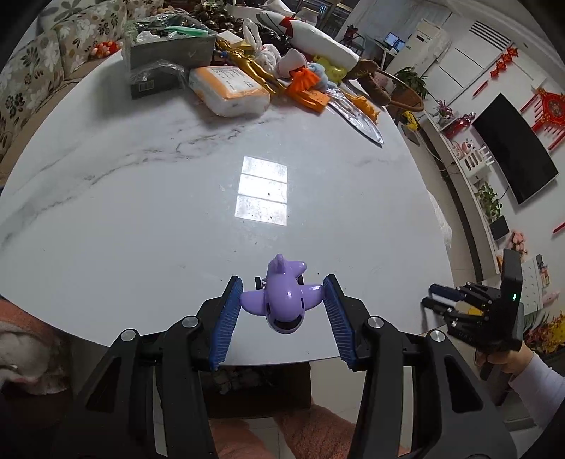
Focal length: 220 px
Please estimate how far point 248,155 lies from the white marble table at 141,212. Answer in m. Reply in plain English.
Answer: From point 248,155 to the white marble table at 141,212 it is 0.140 m.
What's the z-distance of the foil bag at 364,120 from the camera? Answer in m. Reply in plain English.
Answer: Looking through the camera, the foil bag at 364,120 is about 0.376 m away.
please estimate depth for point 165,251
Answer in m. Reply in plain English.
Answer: The distance from the camera to point 165,251 is 0.169 m.
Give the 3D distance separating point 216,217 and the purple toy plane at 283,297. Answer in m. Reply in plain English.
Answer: Taking depth into account, point 216,217 and the purple toy plane at 283,297 are 0.128 m apart.
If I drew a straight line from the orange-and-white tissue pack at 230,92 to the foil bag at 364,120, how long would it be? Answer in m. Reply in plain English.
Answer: A straight line from the orange-and-white tissue pack at 230,92 to the foil bag at 364,120 would be 0.277 m long.
